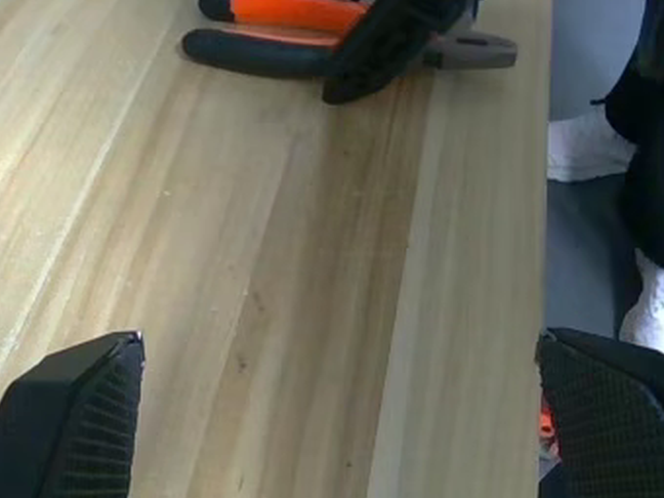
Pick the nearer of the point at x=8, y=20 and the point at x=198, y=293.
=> the point at x=198, y=293
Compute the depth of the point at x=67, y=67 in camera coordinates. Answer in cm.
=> 35.2 centimeters
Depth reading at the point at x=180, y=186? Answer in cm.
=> 31.5 centimeters
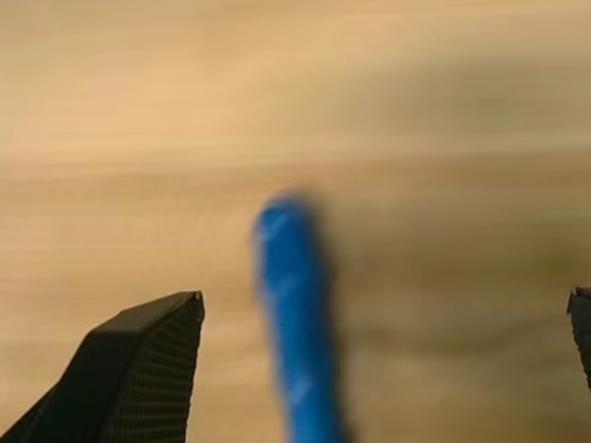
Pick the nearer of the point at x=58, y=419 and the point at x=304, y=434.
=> the point at x=58, y=419
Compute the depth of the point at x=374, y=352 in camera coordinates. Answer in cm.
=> 18.5 centimeters
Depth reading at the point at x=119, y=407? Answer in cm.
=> 6.6 centimeters
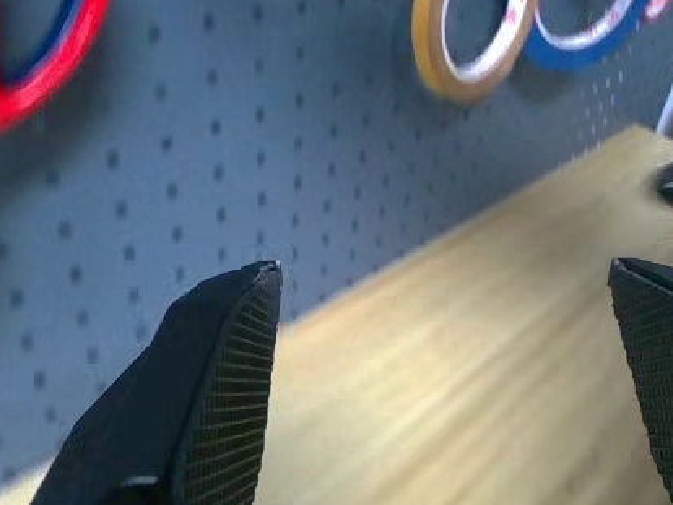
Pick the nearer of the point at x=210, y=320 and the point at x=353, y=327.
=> the point at x=210, y=320
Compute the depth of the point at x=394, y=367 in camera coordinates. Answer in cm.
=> 37.3 centimeters
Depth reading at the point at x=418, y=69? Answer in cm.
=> 34.2 centimeters
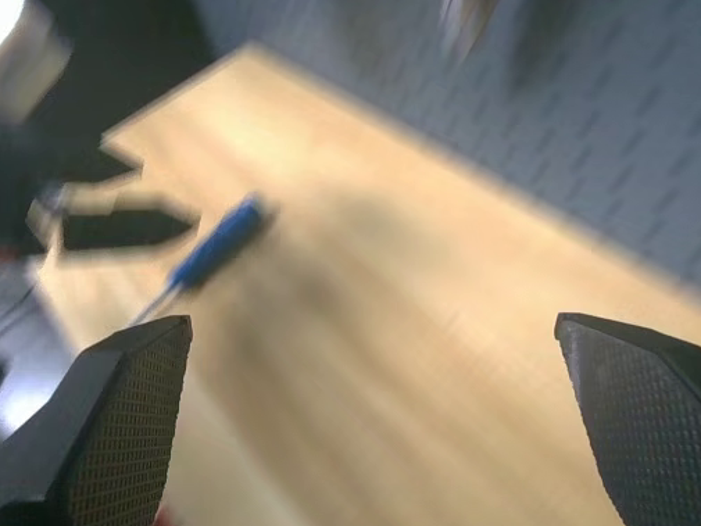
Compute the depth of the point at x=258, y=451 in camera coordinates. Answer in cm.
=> 29.9 centimeters
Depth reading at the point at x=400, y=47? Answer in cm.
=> 37.6 centimeters
